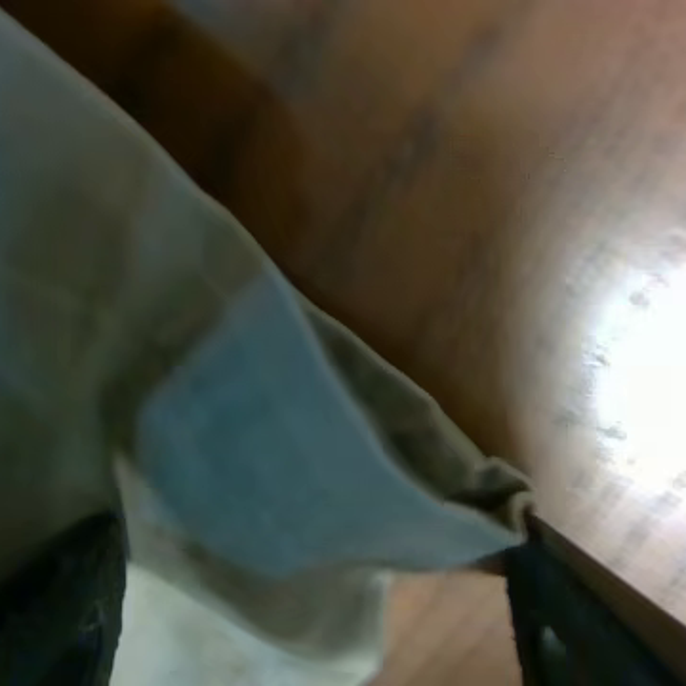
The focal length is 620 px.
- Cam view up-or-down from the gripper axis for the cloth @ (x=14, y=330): up
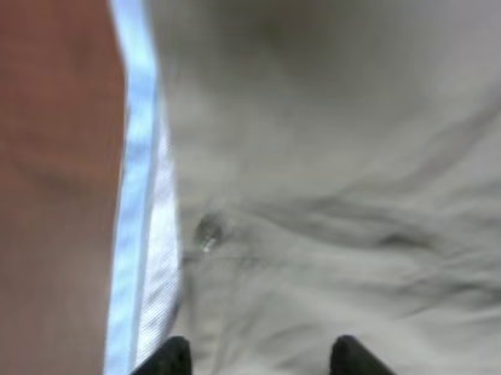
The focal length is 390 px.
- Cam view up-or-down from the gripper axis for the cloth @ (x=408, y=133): up
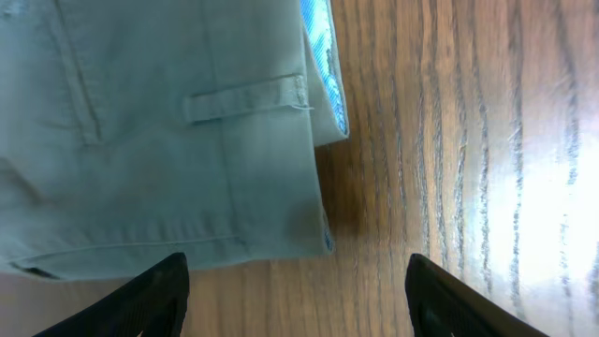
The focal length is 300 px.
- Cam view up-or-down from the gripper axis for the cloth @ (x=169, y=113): up
